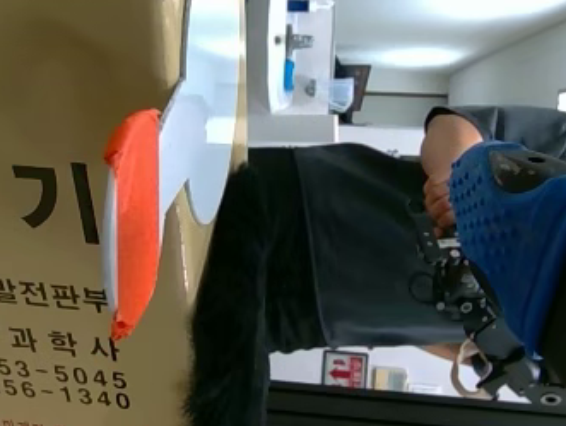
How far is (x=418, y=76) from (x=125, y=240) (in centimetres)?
294.7

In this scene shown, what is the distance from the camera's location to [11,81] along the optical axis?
111 millimetres

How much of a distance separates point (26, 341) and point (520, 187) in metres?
0.114

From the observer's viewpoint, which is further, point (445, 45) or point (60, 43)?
point (445, 45)

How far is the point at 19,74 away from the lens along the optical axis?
110 mm

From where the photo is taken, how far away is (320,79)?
252.9cm

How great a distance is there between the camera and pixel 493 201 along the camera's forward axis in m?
0.100

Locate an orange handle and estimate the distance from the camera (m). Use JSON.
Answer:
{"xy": [134, 202], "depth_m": 0.085}

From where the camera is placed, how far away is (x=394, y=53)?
291.9 centimetres

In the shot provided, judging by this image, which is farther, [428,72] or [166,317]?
[428,72]

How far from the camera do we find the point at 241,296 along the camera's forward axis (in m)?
0.164

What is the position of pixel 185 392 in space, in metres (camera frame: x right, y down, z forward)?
(-0.022, 0.041, 0.157)

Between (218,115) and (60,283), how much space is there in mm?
49

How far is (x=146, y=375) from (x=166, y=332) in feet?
0.052

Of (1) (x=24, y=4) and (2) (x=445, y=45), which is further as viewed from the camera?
(2) (x=445, y=45)

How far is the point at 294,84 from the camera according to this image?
8.399 ft

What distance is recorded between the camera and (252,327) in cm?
16.7

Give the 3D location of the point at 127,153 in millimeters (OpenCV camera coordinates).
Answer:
(-19, -7, 80)
